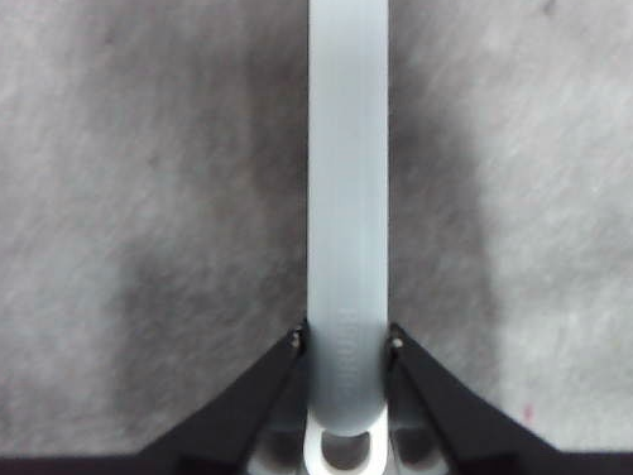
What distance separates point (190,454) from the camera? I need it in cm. 8.0 centimeters or so.
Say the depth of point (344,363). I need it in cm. Around 11.7 centimeters.
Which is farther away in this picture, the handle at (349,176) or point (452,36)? point (452,36)
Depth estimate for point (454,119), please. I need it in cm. Close to 15.5 centimeters.
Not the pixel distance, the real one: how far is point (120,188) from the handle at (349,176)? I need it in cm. Best guess: 6.1 centimeters.
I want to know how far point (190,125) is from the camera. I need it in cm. Roughly 14.8 centimeters from the viewpoint.
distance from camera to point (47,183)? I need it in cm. Somewhere near 14.2 centimeters.
